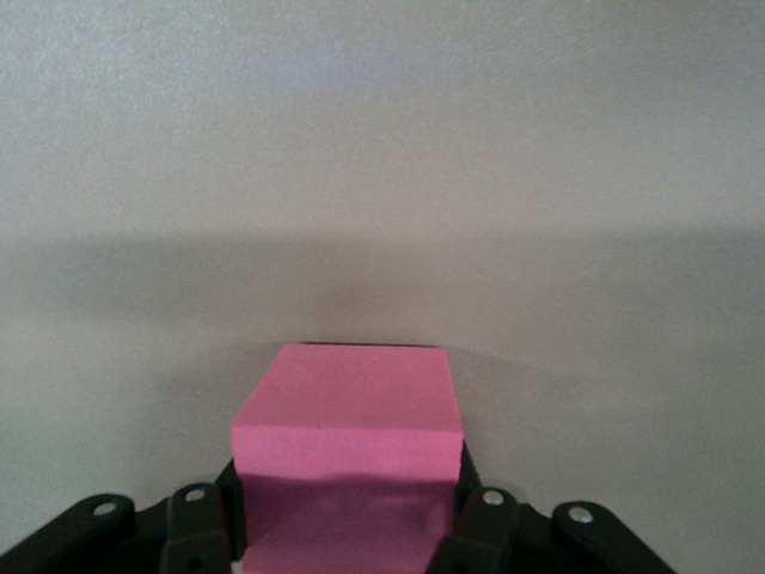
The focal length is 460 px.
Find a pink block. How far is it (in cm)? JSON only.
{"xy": [347, 435], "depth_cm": 11.2}
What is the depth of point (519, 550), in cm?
10.4
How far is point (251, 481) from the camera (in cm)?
11.7
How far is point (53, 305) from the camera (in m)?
0.18
